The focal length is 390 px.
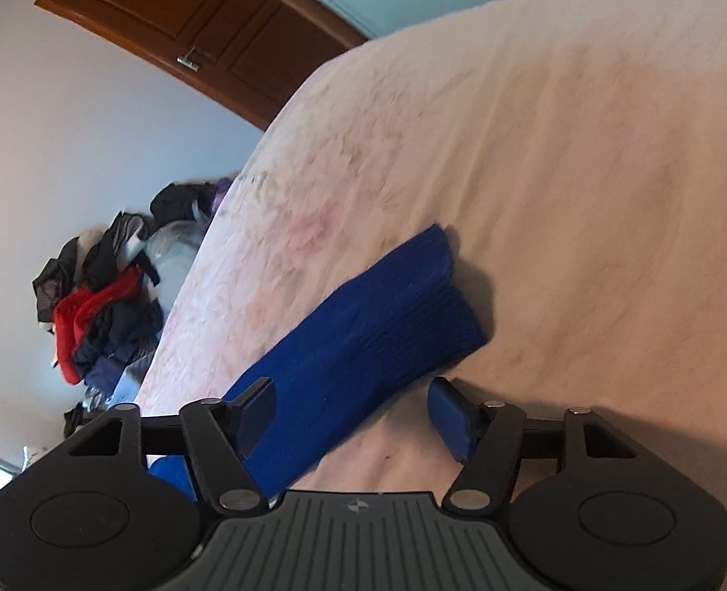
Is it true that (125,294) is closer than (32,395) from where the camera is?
Yes

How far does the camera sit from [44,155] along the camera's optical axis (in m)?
1.573

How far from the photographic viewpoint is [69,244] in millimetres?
1658

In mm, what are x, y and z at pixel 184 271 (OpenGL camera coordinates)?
(-841, 114, -1706)

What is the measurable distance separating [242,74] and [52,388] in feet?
8.084

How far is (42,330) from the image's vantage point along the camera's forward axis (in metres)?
1.930

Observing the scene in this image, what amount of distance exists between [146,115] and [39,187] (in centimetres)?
78.4

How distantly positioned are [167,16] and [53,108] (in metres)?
0.827

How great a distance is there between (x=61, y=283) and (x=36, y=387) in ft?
4.214

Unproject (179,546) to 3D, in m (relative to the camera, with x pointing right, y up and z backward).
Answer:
(-0.026, -0.036, -0.043)

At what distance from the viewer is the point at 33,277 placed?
178.9cm

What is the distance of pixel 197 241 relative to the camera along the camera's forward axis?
1.772m

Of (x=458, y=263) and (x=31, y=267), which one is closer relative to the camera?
(x=458, y=263)

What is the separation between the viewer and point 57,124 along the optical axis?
5.057 feet

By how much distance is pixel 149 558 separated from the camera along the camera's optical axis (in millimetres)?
39

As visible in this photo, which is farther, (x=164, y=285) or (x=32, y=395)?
(x=32, y=395)

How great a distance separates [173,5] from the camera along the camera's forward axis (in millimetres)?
1534

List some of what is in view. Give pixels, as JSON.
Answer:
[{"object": "cuff", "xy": [413, 304]}]
